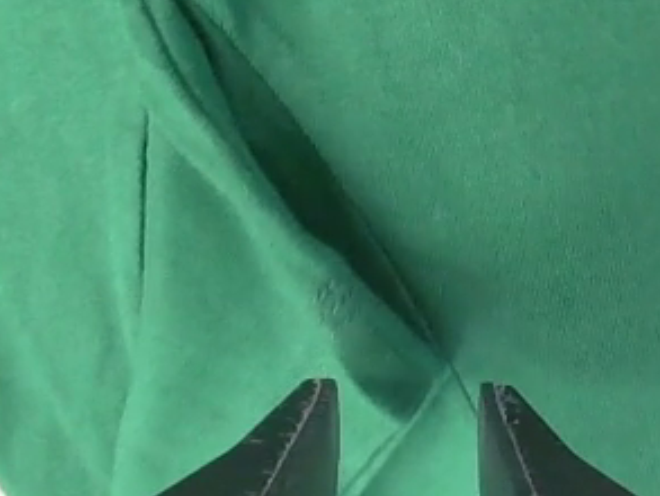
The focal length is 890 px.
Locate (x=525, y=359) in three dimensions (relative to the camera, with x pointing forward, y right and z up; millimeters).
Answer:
(183, 41, -24)

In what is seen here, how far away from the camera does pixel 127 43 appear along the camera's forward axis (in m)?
0.184

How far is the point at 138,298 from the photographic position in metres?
0.211

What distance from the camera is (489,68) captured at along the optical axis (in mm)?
157

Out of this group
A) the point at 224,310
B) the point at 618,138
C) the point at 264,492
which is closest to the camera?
the point at 264,492

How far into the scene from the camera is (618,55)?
145 millimetres

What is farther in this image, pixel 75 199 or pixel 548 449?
pixel 75 199

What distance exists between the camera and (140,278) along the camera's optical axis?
0.209 m

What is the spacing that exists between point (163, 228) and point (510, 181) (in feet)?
0.257

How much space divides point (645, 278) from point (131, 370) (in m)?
0.127

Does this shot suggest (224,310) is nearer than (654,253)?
No

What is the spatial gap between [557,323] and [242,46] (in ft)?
0.271

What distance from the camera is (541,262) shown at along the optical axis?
0.170 meters

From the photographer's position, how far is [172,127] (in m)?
0.183

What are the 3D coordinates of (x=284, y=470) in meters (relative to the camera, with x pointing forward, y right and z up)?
(0.101, -0.005, -0.026)

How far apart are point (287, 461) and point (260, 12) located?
0.315ft

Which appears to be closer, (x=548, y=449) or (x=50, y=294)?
(x=548, y=449)

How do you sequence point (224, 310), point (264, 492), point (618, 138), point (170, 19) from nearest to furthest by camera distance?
1. point (264, 492)
2. point (618, 138)
3. point (170, 19)
4. point (224, 310)

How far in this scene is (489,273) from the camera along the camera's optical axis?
0.580 ft

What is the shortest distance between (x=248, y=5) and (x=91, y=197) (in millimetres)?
61

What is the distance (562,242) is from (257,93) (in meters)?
0.066

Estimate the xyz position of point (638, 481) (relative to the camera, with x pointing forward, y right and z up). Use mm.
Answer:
(183, 67, -51)

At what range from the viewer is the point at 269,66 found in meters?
0.174
